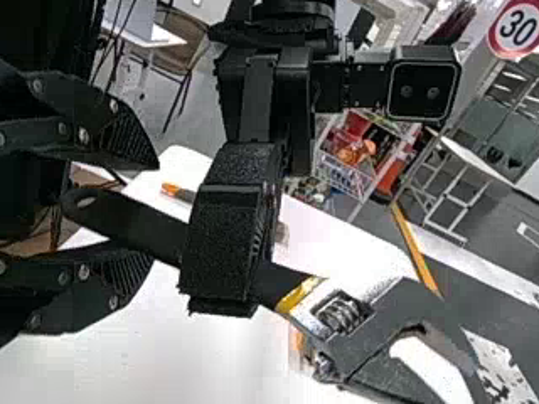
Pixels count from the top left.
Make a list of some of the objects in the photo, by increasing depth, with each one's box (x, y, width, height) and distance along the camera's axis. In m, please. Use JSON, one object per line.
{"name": "orange screwdriver", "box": [162, 182, 128, 64], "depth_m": 0.678}
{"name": "metal shelf rack", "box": [312, 109, 109, 113], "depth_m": 1.465}

